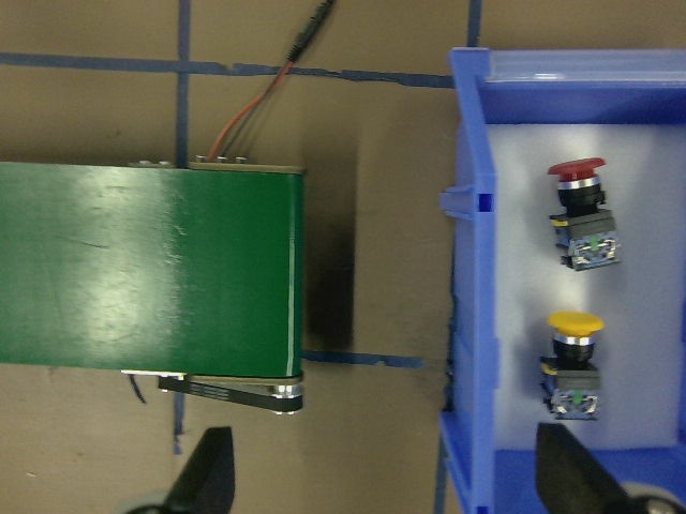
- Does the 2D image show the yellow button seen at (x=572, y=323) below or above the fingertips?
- Above
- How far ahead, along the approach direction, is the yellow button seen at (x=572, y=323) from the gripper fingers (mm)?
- 238 millimeters
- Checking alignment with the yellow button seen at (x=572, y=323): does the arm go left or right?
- Right
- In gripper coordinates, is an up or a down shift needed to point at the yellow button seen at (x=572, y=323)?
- Down
